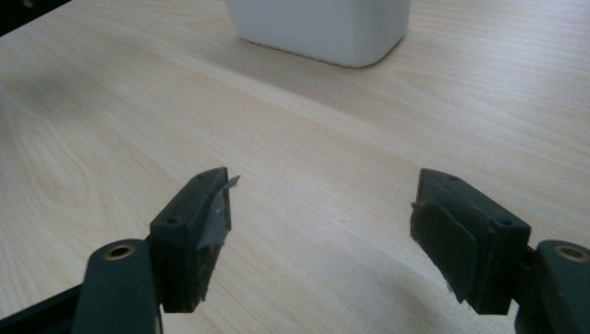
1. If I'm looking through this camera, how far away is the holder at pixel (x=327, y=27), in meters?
~0.20 meters
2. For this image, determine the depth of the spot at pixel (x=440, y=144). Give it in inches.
~6 inches
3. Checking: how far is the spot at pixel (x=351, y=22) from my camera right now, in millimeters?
~184 millimeters
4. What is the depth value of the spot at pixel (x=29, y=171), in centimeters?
~22 centimeters
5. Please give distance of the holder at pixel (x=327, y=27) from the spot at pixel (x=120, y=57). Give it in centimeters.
~23 centimeters
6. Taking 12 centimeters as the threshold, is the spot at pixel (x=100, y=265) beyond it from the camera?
no
